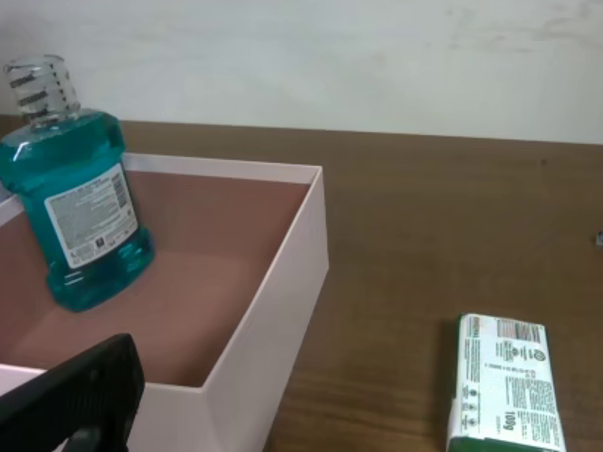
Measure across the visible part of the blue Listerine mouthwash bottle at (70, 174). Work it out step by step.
True span ≈ 17.2 cm
Endpoints: (20, 61), (121, 289)
Apparent span = sqrt((121 - 20)^2 + (289 - 61)^2) = 249 px
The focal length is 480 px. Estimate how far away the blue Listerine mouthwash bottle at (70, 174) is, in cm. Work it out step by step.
Depth = focal length * true span / apparent span = 480 * 17.2 / 249 = 33.2 cm
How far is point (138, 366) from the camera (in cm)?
9.7
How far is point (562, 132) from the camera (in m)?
0.610
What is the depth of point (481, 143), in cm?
61.1
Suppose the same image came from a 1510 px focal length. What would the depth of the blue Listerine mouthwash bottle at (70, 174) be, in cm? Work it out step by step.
Depth = focal length * true span / apparent span = 1510 * 17.2 / 249 = 104.3 cm
